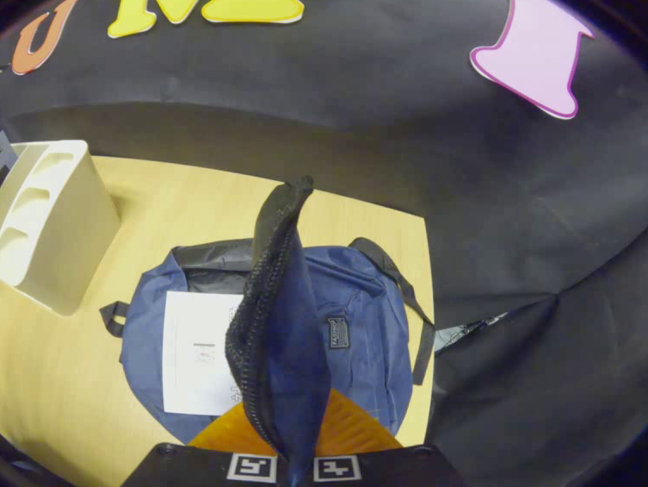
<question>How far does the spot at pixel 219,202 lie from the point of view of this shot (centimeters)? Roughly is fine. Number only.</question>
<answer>52</answer>
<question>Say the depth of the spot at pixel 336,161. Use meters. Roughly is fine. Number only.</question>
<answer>0.49</answer>
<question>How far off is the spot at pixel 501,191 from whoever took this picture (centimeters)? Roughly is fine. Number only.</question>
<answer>45</answer>
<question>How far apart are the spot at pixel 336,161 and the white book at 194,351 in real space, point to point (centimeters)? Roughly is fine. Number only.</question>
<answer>41</answer>
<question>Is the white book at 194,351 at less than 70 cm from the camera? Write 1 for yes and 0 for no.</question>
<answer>1</answer>
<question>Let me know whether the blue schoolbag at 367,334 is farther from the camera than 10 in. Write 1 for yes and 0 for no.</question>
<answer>1</answer>
